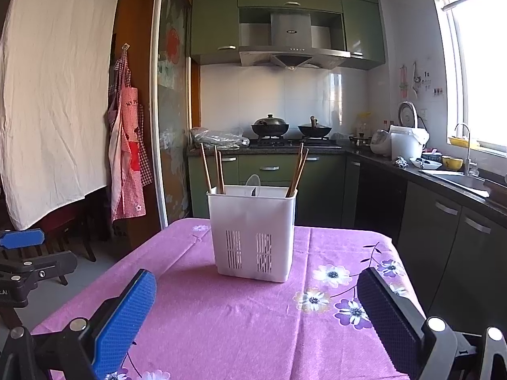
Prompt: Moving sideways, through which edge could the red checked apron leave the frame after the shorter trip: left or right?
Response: Left

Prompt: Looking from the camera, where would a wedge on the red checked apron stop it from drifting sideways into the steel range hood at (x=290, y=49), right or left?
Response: Right

